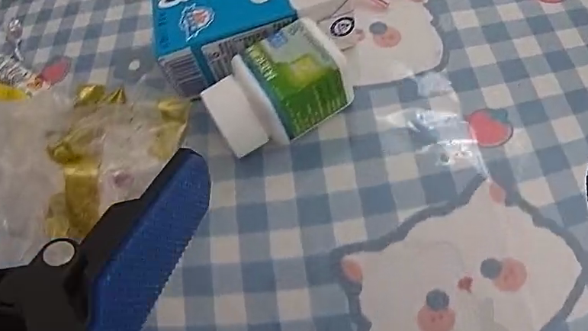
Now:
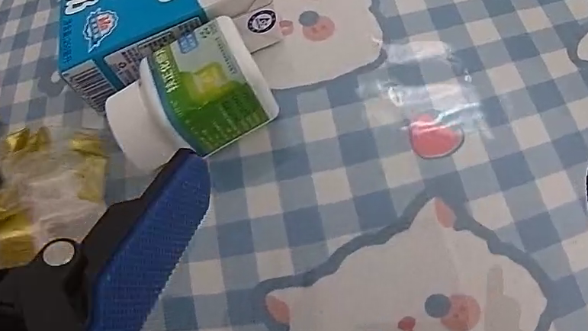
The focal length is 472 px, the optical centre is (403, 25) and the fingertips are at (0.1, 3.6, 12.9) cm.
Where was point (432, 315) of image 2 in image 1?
[486, 276]
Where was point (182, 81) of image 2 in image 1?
[280, 70]
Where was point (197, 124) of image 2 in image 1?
[294, 106]
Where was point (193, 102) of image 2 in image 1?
[293, 86]
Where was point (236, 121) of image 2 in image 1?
[324, 105]
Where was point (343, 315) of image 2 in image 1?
[410, 275]
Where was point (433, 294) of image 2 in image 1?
[487, 259]
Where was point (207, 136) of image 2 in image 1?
[299, 119]
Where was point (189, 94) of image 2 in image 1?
[288, 80]
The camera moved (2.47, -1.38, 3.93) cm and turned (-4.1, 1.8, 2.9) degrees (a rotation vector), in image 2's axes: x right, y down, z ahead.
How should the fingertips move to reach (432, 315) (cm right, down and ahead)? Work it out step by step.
Same point in image 1: (486, 276)
Lens distortion: too large to triangulate
Depth by eye ≈ 15.1 cm
Right of the camera ≈ 1.1 cm
Down from the camera ≈ 10.8 cm
Offset = (right, down, depth) − fingertips = (1.1, 10.8, 15.1) − (0.1, 3.6, 12.9) = (1.0, 7.2, 2.2) cm
Between the fingers? no
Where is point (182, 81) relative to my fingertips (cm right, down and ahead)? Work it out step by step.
Same point in image 1: (280, 70)
Lens distortion: too large to triangulate
Depth by eye ≈ 16.9 cm
Right of the camera ≈ -8.6 cm
Down from the camera ≈ 2.2 cm
Offset = (right, down, depth) − fingertips = (-8.6, 2.2, 16.9) − (0.1, 3.6, 12.9) = (-8.7, -1.4, 4.0) cm
Between the fingers? no
